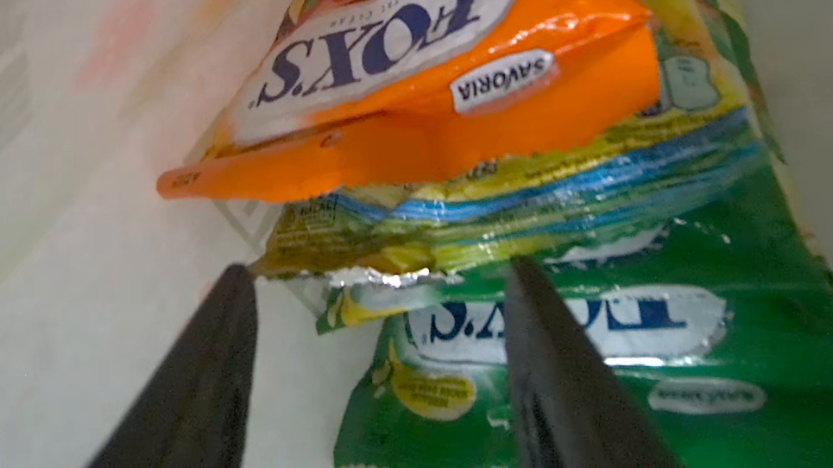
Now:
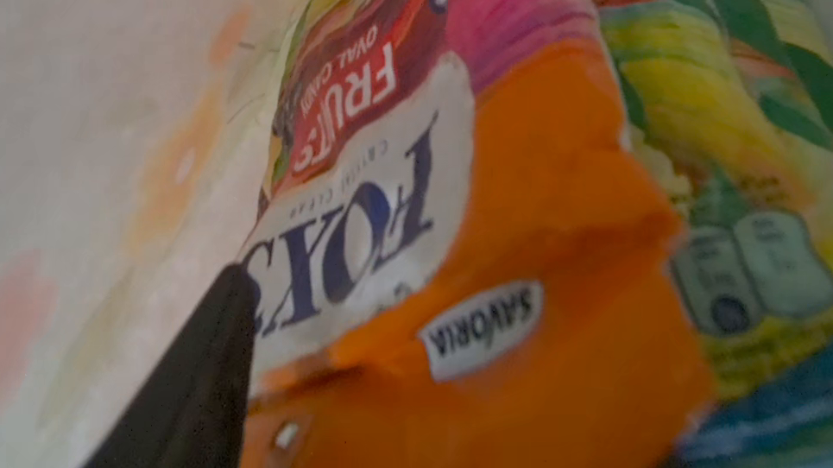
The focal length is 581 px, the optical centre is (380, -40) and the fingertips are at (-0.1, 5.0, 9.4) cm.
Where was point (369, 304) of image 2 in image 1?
[413, 68]
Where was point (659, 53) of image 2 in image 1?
out of view
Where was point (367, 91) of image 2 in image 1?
out of view
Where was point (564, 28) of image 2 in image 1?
out of view
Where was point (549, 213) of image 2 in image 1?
[568, 13]
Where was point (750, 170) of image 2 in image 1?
[683, 36]
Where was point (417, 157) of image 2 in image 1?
out of view
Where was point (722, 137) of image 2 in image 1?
[671, 16]
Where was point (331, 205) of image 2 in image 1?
[371, 20]
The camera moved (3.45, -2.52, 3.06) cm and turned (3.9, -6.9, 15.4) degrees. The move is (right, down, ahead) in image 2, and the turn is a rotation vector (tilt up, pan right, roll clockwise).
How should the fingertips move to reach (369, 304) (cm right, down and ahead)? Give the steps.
Same point in image 1: (413, 68)
Lens distortion: small
Without the rotation = (413, 68) rotated by (-3.9, 6.9, -15.4) degrees = (518, 89)
Disparity in y = 89 - 304 = -215 px
Pixels from centre = 89 - (-40) = 129 px
Depth = (focal length · move down - pixels from centre · move ahead) / disparity = (581 · (-2.52) - 129 · 3.06) / (-215) = (-1464.12 - 394.74) / (-215) = -1858.86 / (-215) = 8.6 cm
Right of the camera ≈ -0.2 cm
Down from the camera ≈ 4.8 cm
From the fingertips = (right, down, depth) - fingertips = (-0.2, 4.8, 8.6) - (-0.1, 5.0, 9.4) = (-0.1, -0.2, -0.8) cm
Would the fingertips close on that exact spot? yes
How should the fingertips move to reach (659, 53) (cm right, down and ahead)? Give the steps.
Same point in image 1: out of view, so can't triangulate
Estimated depth ≈ 11.0 cm
Right of the camera ≈ 5.3 cm
Down from the camera ≈ 1.6 cm
From the fingertips = (right, down, depth) - fingertips = (5.3, 1.6, 11.0) - (-0.1, 5.0, 9.4) = (5.4, -3.4, 1.6) cm
Would the fingertips close on that exact spot? no
